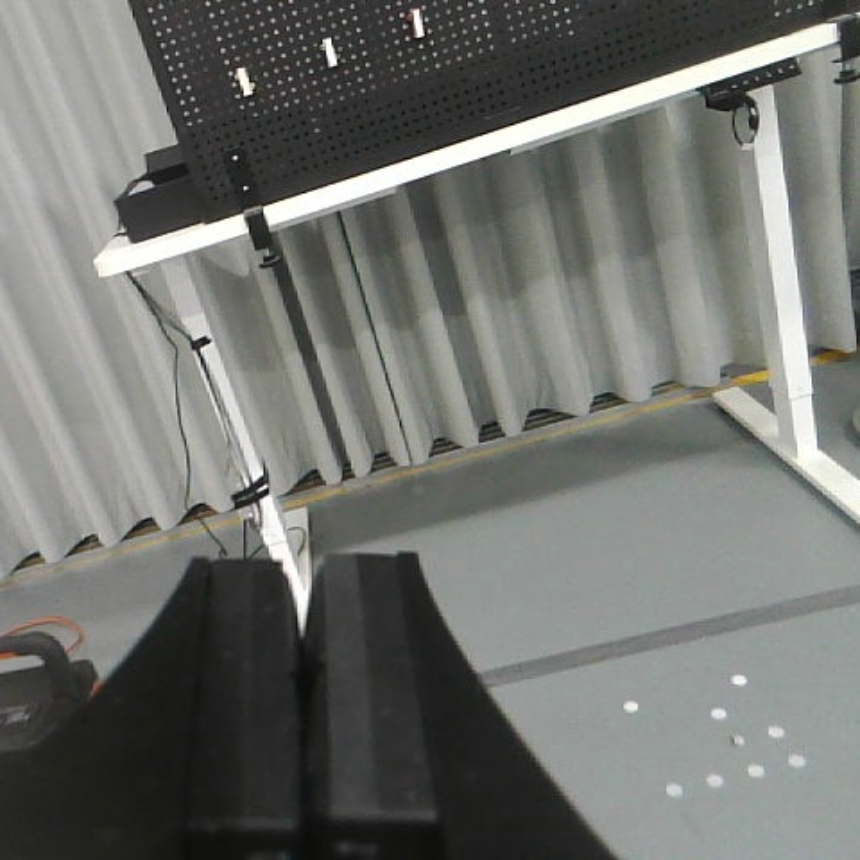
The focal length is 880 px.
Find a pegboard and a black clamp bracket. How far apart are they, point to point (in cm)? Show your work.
Pegboard: at (328, 90), depth ~ 125.5 cm
Black clamp bracket: at (244, 187), depth ~ 130.0 cm
Difference in the image plane ~ 17.6 cm
Depth difference = 130.0 - 125.5 = 4.5 cm
Straight-line distance = sqrt(difference in the image plane**2 + depth difference**2) = sqrt(17.6**2 + 4.5**2) = 18.2 cm
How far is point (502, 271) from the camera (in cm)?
204.6
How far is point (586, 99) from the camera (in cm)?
126.3
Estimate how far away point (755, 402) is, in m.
1.951
